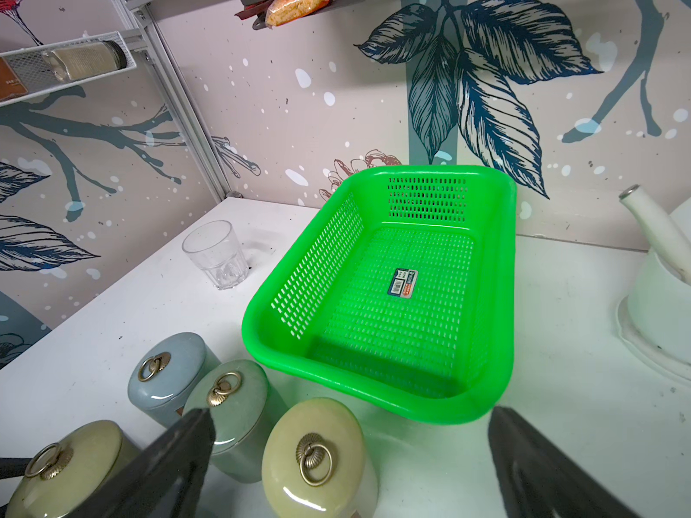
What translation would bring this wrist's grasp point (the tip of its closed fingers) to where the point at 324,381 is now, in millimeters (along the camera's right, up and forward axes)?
(-19, -47, 153)

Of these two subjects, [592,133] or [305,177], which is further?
[305,177]

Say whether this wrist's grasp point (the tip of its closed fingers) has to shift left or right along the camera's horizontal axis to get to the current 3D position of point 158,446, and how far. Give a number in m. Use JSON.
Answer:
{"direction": "left", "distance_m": 0.050}

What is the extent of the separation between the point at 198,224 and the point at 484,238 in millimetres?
633

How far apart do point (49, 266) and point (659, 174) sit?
1.009 metres

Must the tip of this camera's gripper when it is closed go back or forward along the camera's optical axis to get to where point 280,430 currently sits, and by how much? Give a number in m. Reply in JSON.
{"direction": "forward", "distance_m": 0.137}

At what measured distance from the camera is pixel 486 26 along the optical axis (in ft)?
1.248

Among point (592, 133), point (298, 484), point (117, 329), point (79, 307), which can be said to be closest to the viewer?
point (298, 484)

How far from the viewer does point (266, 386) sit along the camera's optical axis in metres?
0.268

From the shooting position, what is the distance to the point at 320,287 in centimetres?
42.1

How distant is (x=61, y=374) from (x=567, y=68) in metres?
0.822

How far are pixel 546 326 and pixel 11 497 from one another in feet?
1.727

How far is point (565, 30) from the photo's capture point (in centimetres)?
34.9

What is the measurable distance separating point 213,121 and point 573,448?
84.1cm

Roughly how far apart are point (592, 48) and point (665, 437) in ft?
1.299

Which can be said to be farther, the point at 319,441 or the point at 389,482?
the point at 389,482

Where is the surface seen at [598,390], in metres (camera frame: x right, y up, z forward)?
(0.251, -0.121, 0.287)

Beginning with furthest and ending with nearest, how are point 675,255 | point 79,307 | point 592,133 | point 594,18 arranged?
point 79,307 → point 592,133 → point 594,18 → point 675,255

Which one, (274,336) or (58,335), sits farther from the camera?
(58,335)

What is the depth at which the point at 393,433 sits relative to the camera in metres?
0.297

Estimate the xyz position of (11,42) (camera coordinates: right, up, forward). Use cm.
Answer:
(-54.4, 32.9, 47.4)

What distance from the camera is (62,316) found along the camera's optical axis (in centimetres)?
59.0

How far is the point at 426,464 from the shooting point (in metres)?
0.272

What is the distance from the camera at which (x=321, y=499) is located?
193 mm

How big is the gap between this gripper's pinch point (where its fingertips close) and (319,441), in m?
0.141

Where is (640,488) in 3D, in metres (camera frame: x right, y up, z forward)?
(0.236, -0.172, 0.232)

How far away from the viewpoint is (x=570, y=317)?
34.8cm
